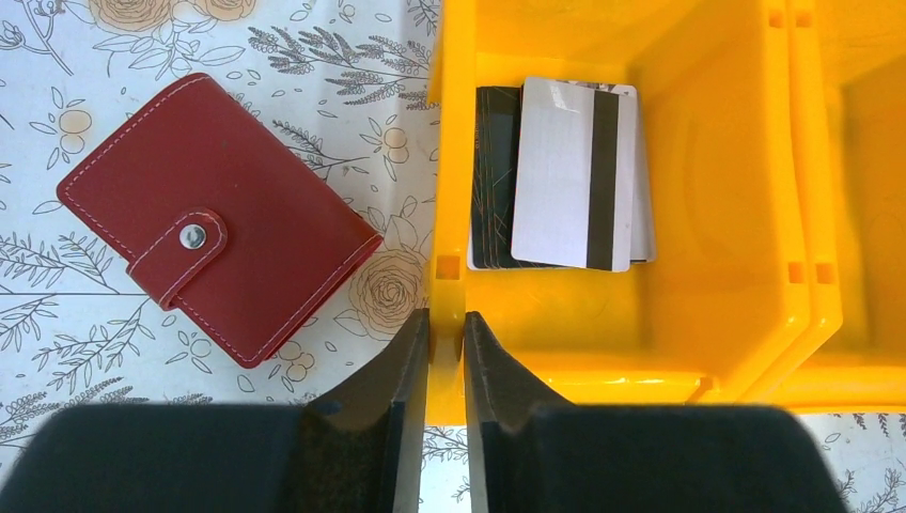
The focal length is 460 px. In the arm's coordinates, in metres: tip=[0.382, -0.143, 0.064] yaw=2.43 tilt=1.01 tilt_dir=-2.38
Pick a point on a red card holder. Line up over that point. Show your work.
Red card holder: pixel (240, 239)
Where the gripper would land: (430, 320)
Error right in the image ≈ -0.078 m
Error up in the image ≈ 0.032 m
Image right, in the arm's axes = (cos(yaw), sin(yaw)) = (cos(2.43), sin(2.43)) = (-0.757, 0.653)
Image up, in the arm's axes = (-sin(yaw), cos(yaw)) = (-0.653, -0.757)
Move = error right · image right + error up · image up = -0.078 · (-0.757, 0.653) + 0.032 · (-0.653, -0.757) = (0.038, -0.075) m
Target = tip + move = (0.382, -0.143) + (0.038, -0.075) = (0.420, -0.218) m
Distance to move = √(0.038² + (-0.075)²) = 0.084 m
Lined up to begin with (within 0.02 m)? 0.084 ≥ 0.02, so no
